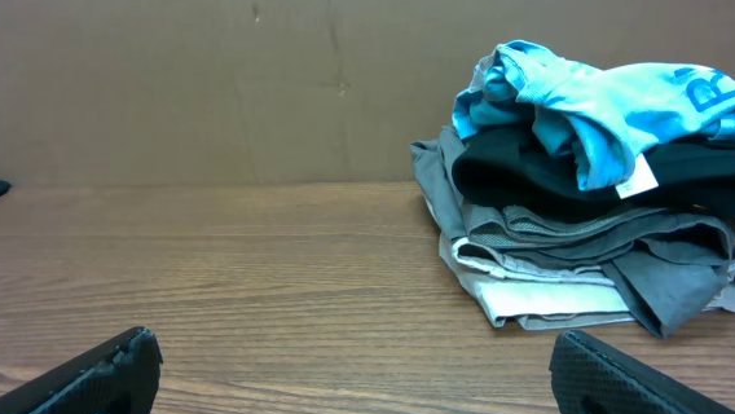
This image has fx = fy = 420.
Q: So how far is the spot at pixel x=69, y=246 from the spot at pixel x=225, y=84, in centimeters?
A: Approx. 29.7 centimeters
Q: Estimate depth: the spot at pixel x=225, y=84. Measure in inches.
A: Approx. 23.4 inches
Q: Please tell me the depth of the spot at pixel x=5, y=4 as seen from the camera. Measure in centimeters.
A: Approx. 56.2 centimeters
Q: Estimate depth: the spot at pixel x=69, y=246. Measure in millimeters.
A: Approx. 522 millimeters
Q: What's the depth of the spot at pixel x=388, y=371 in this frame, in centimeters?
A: Approx. 32.0 centimeters
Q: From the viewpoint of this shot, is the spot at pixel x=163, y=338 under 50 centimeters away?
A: Yep
